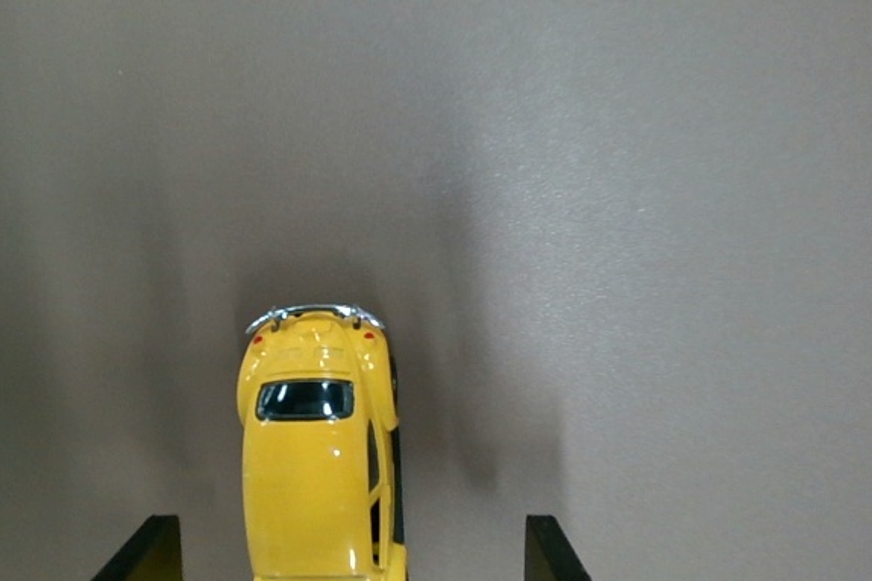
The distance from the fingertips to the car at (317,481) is 2.0 centimetres.
